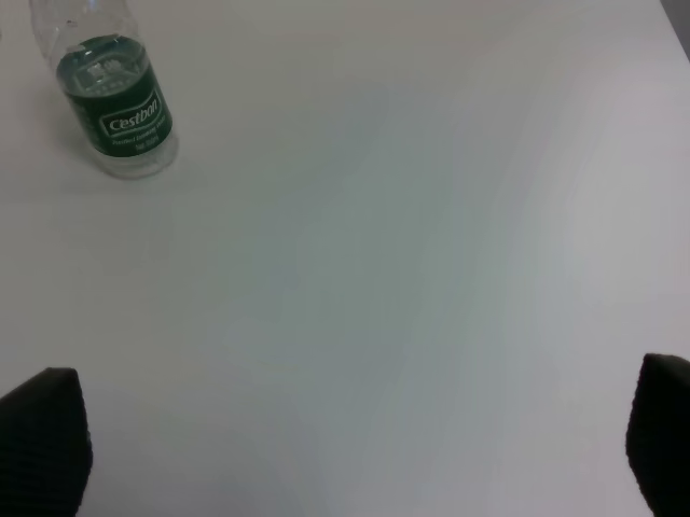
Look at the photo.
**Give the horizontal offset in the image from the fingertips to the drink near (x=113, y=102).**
13.5 centimeters left, roughly.

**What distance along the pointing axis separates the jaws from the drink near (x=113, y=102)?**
Looks like 28.5 centimeters.

